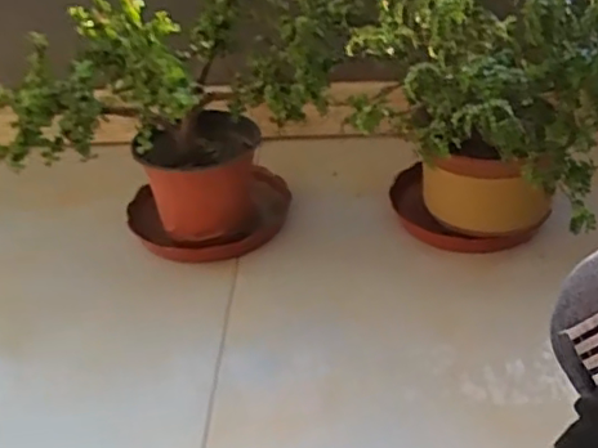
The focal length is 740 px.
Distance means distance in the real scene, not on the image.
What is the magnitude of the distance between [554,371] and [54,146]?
0.821 metres

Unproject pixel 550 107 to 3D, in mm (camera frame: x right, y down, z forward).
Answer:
(257, -119, 733)

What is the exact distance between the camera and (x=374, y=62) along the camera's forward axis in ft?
2.642

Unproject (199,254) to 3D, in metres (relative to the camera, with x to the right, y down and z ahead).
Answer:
(-0.127, 0.040, 0.981)

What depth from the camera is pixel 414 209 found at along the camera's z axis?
1.032m

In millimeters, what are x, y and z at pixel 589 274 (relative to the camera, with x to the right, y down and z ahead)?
(176, 31, 430)

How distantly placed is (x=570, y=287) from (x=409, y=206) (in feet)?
1.973

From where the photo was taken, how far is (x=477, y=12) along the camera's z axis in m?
0.756

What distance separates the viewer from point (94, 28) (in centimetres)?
82.1

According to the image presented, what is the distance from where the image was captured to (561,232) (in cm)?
98.2

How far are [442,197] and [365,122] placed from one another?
0.291m

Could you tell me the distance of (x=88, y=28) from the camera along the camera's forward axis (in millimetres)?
822

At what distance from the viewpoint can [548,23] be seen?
26.01 inches

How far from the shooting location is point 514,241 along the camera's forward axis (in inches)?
37.41

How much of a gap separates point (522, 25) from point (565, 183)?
16.1 cm

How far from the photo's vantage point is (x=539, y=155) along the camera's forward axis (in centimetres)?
72.2
